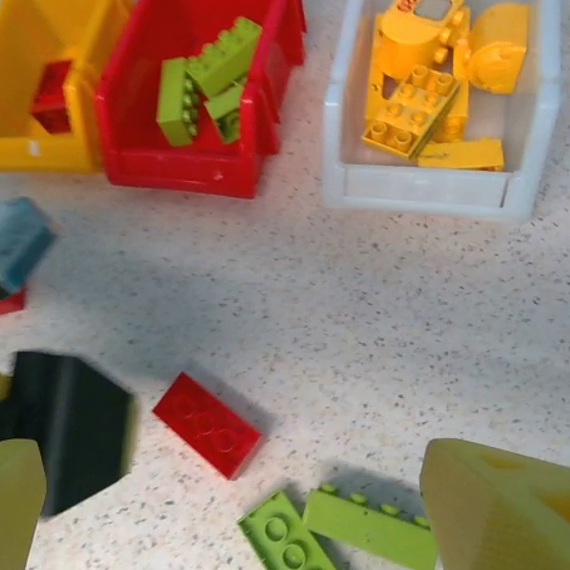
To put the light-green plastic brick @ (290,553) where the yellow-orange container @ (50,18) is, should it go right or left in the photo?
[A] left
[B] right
A
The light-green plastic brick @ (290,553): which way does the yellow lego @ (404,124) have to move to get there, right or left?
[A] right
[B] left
B
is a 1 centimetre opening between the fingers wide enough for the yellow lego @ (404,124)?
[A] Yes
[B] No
B
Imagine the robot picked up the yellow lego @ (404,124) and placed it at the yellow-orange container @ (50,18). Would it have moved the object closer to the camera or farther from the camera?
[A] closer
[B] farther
B
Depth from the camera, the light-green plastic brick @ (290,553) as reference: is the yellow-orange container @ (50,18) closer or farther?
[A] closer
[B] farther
B
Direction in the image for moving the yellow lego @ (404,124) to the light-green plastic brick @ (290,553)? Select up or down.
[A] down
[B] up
A
